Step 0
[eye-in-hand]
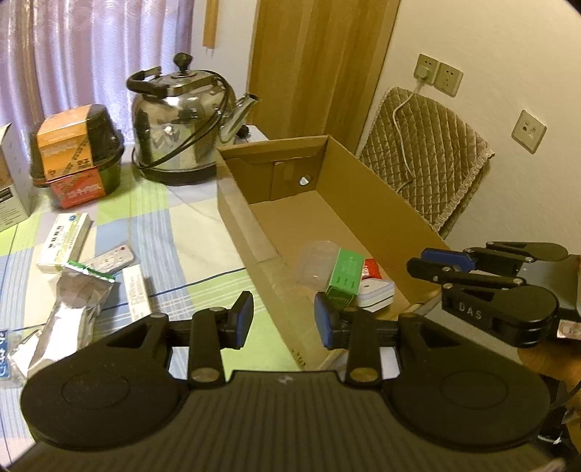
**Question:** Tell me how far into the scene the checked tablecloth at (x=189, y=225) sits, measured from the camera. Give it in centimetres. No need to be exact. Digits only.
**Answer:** 44

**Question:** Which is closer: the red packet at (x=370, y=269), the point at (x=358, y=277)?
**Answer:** point at (x=358, y=277)

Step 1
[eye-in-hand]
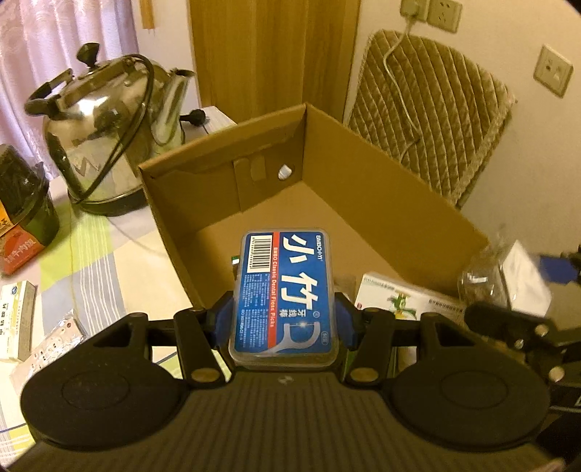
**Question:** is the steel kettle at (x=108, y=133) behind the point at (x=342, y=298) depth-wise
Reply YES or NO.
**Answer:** YES.

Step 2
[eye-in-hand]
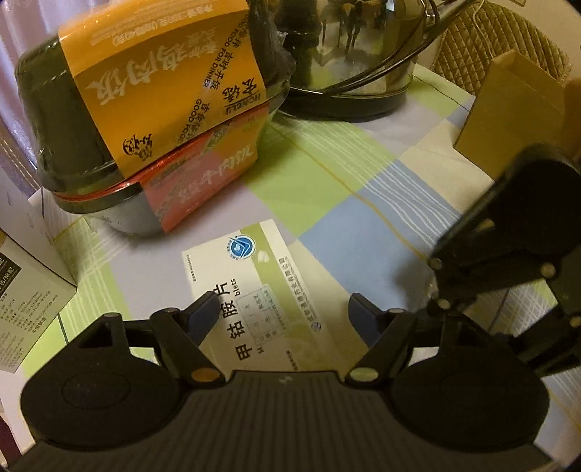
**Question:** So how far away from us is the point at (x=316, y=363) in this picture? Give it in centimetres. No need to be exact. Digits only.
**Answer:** 14

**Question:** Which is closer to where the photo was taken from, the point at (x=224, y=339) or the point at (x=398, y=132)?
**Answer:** point at (x=224, y=339)

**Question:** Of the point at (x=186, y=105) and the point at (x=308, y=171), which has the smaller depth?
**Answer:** point at (x=186, y=105)

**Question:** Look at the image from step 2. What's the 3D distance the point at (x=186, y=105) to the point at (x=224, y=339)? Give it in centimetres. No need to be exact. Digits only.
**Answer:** 13

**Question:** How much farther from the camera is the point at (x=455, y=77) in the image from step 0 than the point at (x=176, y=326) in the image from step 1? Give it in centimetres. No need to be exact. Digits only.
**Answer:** 50

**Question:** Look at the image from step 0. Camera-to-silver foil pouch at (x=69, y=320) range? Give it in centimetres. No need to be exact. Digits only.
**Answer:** 23

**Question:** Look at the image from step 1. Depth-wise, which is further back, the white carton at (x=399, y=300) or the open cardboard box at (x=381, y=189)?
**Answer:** open cardboard box

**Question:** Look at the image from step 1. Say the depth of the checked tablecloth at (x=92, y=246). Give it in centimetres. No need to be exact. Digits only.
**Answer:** 32

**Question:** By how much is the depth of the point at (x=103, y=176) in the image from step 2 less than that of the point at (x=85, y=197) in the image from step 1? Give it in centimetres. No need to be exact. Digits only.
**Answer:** 19

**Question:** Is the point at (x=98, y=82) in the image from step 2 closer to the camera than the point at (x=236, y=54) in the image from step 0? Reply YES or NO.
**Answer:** YES.

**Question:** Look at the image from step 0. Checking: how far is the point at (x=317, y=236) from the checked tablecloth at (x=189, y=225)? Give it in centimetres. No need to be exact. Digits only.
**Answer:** 22

